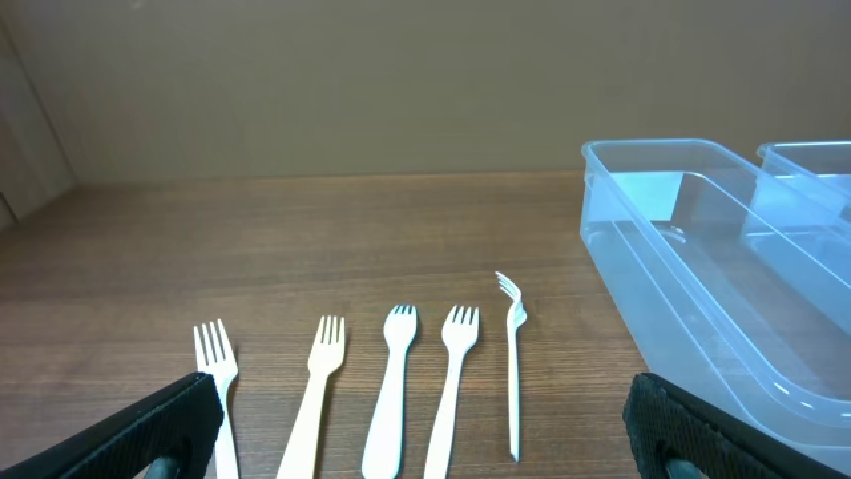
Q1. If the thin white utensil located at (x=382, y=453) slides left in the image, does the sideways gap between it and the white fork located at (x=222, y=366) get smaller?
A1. yes

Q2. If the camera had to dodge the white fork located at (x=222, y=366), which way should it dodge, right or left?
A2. right

